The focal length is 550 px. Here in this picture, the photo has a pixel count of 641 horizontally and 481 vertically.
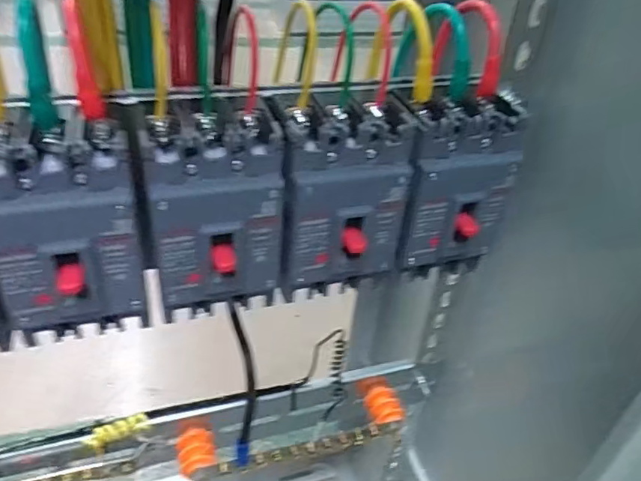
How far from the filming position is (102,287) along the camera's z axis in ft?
1.022

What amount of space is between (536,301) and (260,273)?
1.158 feet

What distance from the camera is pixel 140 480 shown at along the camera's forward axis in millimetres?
898

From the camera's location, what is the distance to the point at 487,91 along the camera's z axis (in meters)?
0.361

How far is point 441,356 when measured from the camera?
0.605 meters

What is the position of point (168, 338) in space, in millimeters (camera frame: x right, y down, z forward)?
(-306, 197, 1103)

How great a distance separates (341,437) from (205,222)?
333 mm

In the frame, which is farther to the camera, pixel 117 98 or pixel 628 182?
pixel 628 182

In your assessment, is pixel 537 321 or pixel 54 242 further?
pixel 537 321

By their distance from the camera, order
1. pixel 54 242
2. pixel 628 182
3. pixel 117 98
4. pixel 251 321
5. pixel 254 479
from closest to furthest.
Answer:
pixel 54 242 → pixel 117 98 → pixel 628 182 → pixel 254 479 → pixel 251 321

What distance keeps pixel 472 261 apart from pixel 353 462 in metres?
0.651

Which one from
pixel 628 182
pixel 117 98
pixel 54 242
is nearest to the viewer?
pixel 54 242

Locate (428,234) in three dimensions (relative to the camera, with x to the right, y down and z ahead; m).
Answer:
(0.073, -0.004, 0.369)

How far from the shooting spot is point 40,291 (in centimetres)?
30.3

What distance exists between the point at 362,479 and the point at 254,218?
2.485 feet

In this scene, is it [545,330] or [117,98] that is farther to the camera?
[545,330]

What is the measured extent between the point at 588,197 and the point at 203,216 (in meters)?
0.375

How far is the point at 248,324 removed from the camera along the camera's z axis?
121.1cm

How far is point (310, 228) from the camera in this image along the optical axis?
1.101ft

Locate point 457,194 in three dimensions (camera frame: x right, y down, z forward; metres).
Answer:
(0.089, -0.030, 0.355)

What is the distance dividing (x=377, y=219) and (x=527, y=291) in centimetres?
30.3

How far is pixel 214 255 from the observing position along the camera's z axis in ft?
1.044

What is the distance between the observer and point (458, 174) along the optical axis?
348mm
